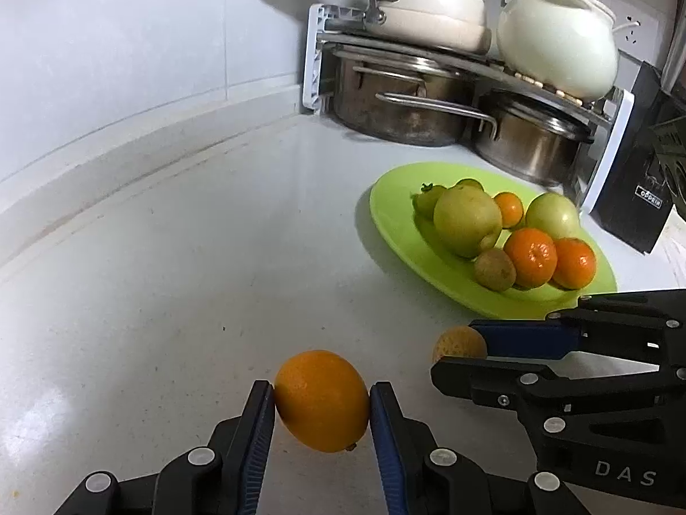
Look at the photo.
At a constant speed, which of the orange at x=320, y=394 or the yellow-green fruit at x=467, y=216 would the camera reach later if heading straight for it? The yellow-green fruit
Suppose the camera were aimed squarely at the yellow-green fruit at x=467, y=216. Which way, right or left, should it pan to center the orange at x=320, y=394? Left
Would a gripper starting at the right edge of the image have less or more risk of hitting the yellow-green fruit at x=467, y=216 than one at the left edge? More
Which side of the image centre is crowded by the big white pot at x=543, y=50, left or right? Right
